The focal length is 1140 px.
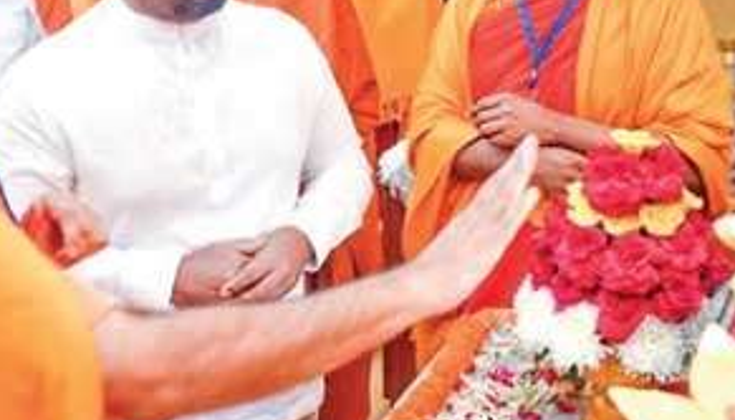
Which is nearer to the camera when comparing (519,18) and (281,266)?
(281,266)

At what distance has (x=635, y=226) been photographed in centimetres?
204

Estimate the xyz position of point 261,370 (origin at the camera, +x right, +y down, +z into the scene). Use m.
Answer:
(-0.14, 0.20, 1.48)

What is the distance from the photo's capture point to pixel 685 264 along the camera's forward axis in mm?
1979

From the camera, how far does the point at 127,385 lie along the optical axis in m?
1.43

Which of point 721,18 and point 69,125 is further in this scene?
point 721,18

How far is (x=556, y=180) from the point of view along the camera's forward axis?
274 cm

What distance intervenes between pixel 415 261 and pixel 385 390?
251cm

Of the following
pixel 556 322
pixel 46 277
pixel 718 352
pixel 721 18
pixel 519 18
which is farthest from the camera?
pixel 721 18

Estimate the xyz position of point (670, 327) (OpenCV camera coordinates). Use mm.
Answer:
(533, 204, 2028)

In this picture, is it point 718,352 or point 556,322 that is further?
point 556,322

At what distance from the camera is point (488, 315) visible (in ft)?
8.31

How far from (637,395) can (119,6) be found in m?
1.35

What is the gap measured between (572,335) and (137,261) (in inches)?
32.2

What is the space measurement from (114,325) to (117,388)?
3.0 inches

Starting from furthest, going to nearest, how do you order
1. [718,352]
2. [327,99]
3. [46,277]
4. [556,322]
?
[327,99] → [556,322] → [718,352] → [46,277]

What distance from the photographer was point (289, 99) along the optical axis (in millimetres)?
2415

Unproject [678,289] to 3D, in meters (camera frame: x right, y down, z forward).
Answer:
(0.54, 0.14, 1.99)

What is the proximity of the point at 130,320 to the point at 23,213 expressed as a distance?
32.2 inches

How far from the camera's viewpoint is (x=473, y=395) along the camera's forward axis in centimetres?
223

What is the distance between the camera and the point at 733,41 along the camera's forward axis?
4.97m

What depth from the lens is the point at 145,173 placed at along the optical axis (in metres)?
2.28

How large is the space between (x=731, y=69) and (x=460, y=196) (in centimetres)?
244
